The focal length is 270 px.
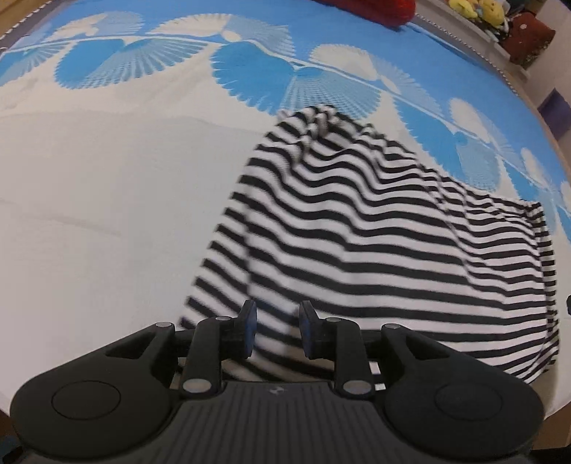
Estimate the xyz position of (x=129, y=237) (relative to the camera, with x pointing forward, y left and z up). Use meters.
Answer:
(0.208, 0.134, -0.004)

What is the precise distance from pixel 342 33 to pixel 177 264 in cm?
60.5

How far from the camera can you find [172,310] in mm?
192

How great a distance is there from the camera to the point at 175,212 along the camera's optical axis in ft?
0.747

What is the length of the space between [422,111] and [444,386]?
0.482m

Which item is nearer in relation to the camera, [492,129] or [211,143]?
[211,143]

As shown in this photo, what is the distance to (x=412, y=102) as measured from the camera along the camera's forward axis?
0.412 meters

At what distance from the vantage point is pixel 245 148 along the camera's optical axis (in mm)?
275

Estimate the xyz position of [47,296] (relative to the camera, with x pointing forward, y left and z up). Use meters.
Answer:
(0.166, 0.207, -0.054)

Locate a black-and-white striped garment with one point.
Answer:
(378, 237)

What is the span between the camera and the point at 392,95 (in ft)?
1.311

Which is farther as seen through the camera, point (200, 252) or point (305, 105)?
point (305, 105)

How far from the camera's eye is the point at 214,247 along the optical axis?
0.218m

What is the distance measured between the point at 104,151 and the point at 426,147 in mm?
421

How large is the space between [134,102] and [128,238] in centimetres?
18.6

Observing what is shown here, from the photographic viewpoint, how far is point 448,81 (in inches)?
21.37

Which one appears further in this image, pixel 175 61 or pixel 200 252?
pixel 175 61

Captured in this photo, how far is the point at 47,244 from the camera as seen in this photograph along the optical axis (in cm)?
18.3
